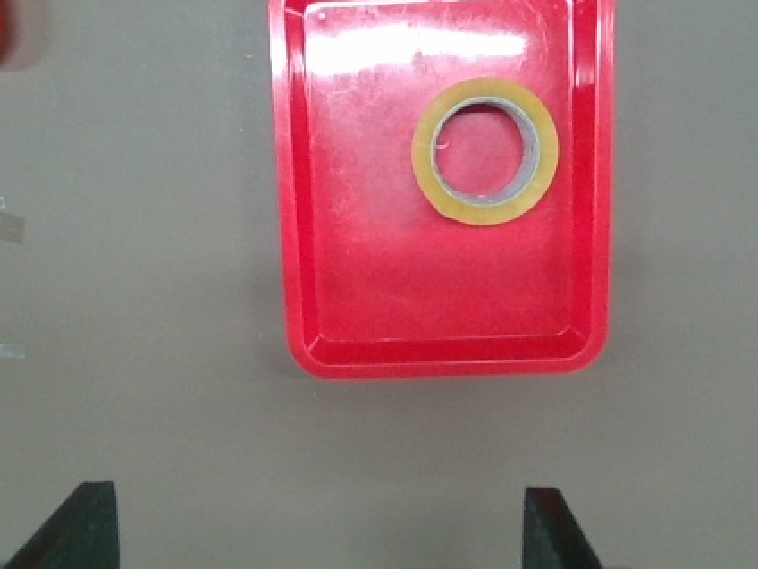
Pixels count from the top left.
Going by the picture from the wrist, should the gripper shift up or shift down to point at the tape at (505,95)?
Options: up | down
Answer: up
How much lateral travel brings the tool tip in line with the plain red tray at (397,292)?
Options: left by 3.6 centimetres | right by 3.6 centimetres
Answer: right by 3.6 centimetres
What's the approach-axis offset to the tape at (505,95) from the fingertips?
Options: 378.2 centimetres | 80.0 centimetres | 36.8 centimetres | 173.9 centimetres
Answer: 36.8 centimetres
